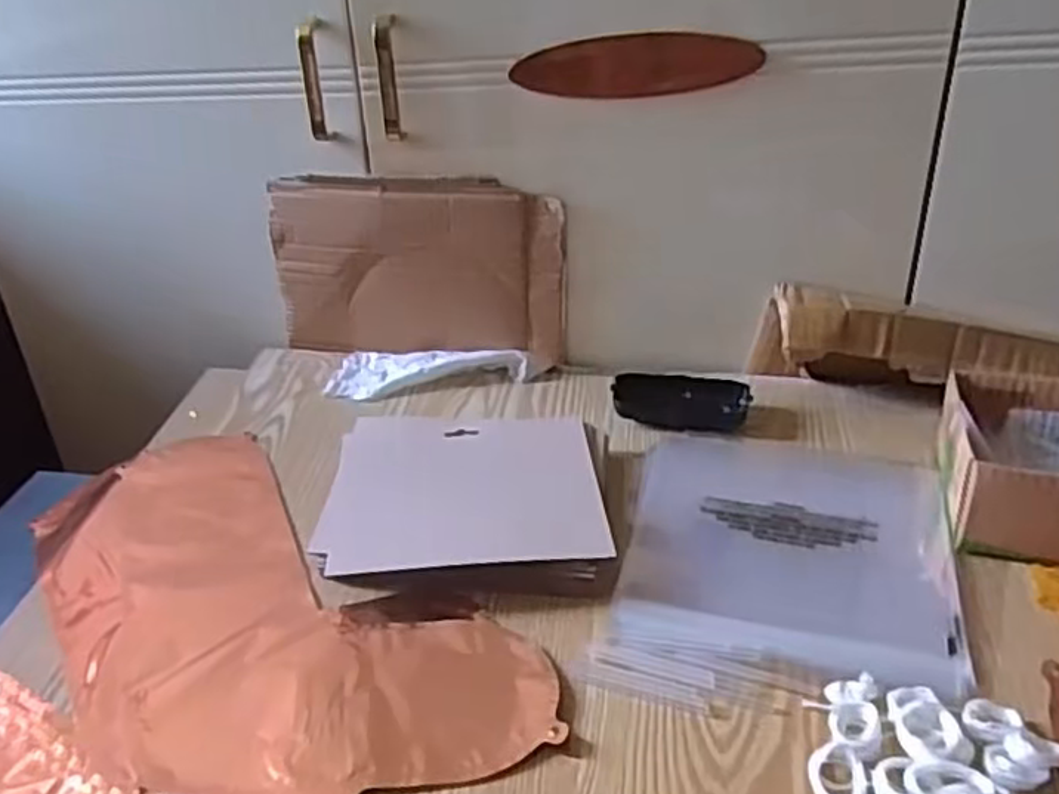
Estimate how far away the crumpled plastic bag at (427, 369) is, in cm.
85.1
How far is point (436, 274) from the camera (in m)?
0.837
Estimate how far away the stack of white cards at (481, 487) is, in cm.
68.1
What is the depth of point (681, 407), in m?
0.753
